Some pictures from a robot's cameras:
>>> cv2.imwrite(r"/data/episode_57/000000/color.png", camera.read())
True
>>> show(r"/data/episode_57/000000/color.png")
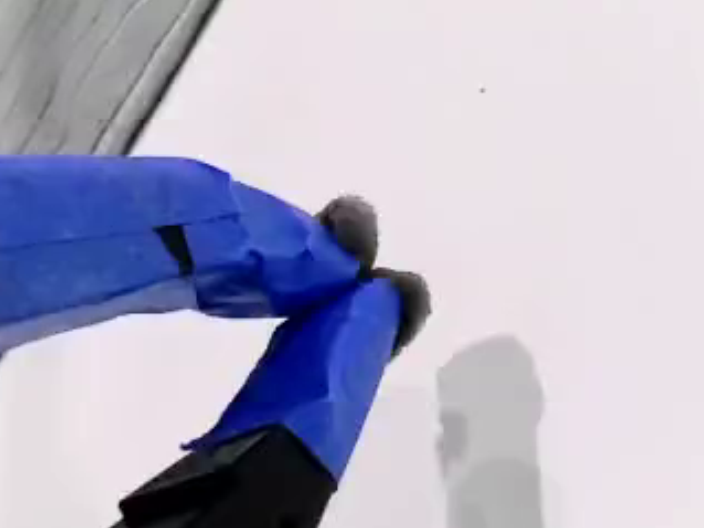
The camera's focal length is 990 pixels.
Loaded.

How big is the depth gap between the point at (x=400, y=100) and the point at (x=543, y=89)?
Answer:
by 2.8 centimeters
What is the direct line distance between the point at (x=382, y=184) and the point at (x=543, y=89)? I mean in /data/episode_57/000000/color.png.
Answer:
Estimated: 3.9 centimeters.
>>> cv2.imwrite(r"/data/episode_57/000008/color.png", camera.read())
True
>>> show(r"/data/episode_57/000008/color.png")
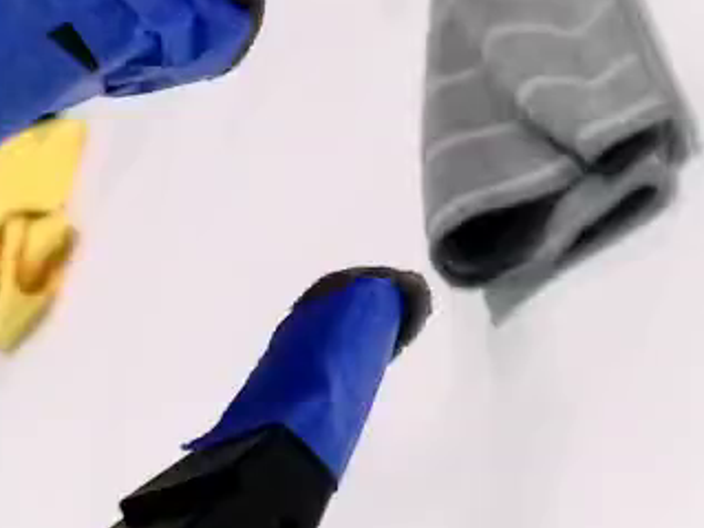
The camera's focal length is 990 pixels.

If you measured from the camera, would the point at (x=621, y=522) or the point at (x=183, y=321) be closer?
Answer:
The point at (x=621, y=522) is nearer the lens.
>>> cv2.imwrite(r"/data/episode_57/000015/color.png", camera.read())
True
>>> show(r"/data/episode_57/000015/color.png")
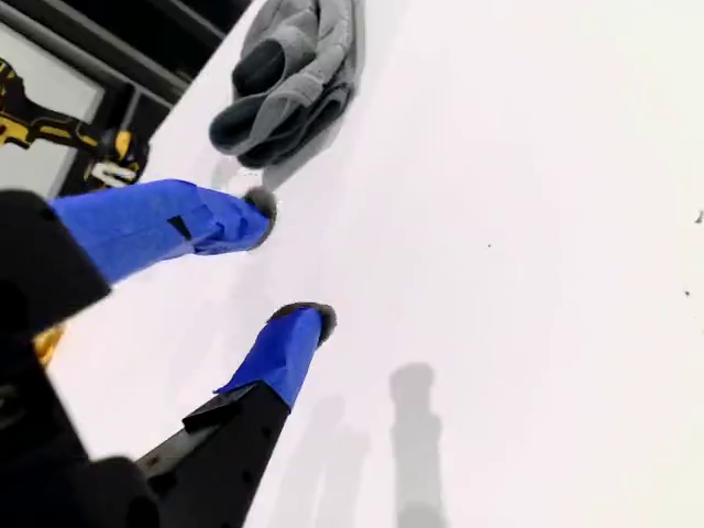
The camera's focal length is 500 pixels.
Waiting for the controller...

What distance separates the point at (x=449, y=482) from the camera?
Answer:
Its depth is about 15.3 centimeters.
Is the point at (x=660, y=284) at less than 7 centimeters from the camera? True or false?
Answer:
false
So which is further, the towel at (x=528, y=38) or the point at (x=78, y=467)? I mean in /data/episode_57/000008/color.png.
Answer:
The point at (x=78, y=467), I'd say.
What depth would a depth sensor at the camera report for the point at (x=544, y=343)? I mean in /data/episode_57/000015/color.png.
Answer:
About 15.1 centimeters from the camera.
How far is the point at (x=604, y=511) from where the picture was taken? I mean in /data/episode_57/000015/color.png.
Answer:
Its depth is about 12.1 centimeters.
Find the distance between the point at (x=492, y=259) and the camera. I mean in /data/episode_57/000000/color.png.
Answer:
16.4 centimeters, roughly.
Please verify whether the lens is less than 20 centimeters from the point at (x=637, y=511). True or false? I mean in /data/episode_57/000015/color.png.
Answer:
true
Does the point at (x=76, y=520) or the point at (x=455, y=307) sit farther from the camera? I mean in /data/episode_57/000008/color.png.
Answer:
My answer is the point at (x=76, y=520).
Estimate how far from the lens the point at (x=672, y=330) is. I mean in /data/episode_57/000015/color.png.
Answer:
12.8 centimeters, roughly.
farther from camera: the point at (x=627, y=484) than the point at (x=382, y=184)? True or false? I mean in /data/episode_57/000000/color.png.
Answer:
false
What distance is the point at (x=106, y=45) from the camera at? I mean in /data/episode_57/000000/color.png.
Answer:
That's 30.1 centimeters.
